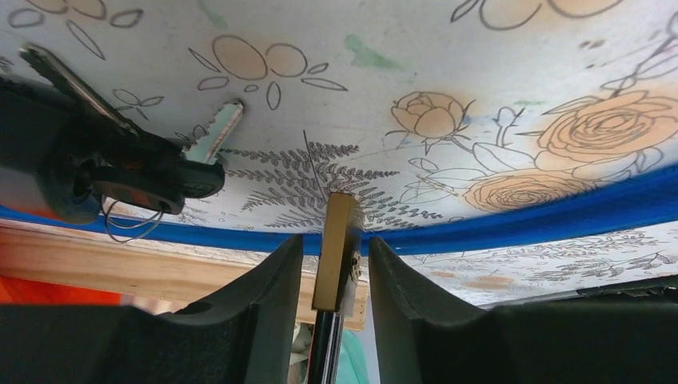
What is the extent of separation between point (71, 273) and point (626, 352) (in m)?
0.477

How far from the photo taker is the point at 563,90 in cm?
6.7

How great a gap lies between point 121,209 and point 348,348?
0.270 meters

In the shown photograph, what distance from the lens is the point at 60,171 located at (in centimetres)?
9.3

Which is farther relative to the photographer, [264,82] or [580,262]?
[580,262]

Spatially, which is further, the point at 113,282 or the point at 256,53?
the point at 113,282

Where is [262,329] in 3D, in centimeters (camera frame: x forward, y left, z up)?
(7.5, 1.7, -2.9)

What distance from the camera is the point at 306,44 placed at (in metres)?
0.065

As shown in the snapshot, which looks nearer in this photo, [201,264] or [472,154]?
[472,154]

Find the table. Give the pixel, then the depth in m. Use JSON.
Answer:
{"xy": [480, 47], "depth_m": 0.060}

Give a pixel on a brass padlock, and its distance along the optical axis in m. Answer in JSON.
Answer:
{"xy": [337, 214], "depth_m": 0.134}

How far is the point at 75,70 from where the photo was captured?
83 mm

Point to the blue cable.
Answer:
[560,212]

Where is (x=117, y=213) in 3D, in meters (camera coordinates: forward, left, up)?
(0.229, 0.150, -0.012)

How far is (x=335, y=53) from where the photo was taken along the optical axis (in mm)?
66

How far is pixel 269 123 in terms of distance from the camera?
0.094 m

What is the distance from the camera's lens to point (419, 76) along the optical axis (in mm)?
69

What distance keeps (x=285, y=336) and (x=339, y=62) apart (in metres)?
0.080

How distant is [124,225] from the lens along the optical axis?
23.1cm

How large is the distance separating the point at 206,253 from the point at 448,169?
30.7 centimetres
